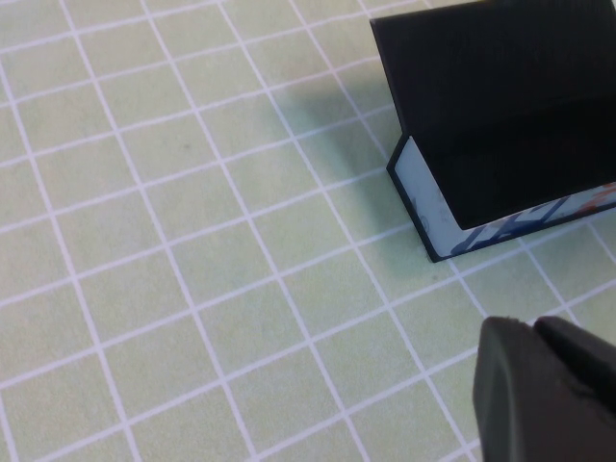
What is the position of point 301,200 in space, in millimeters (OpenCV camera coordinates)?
(-2, -23, 338)

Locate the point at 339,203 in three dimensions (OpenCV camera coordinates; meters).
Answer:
(0.020, -0.021, 0.340)

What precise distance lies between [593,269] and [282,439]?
20.3cm

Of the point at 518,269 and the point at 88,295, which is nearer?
the point at 88,295

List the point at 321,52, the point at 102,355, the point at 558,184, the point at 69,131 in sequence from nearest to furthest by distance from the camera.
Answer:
1. the point at 102,355
2. the point at 558,184
3. the point at 69,131
4. the point at 321,52

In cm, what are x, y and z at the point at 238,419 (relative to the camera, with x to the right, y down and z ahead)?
(-3.2, 8.6, 28.1)

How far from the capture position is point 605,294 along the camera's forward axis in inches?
13.08

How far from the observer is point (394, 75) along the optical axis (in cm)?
31.6

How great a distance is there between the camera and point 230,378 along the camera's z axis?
28.8cm

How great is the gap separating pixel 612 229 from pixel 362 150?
0.517 ft

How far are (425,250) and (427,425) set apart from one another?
3.80 inches

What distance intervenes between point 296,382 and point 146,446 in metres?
0.076

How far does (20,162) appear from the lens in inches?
12.91

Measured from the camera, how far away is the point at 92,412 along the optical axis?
27.4cm

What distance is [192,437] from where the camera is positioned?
275 mm

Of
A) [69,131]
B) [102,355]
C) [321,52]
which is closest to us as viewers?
[102,355]

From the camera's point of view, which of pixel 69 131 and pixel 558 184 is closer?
pixel 558 184

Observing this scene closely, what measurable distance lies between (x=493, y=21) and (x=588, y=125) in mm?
79

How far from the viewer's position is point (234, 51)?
0.383 m

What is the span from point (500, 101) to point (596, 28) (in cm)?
8.3

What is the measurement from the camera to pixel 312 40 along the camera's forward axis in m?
0.395

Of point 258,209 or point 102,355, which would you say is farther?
point 258,209

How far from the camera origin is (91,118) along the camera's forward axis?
34.7cm
